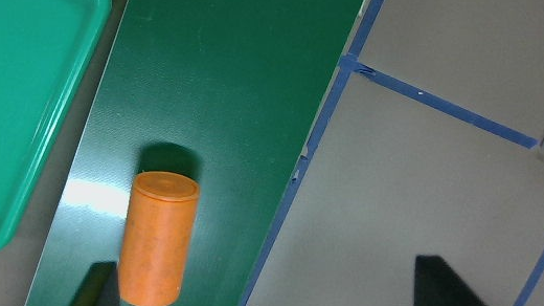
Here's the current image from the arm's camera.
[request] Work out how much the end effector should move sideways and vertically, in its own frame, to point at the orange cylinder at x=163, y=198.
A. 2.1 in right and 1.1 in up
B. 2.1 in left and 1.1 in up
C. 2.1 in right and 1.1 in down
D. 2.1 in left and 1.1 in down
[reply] D.
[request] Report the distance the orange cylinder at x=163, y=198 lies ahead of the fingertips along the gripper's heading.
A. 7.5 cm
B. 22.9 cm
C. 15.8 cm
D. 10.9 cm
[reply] C.
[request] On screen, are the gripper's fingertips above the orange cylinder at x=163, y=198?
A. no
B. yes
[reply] A.
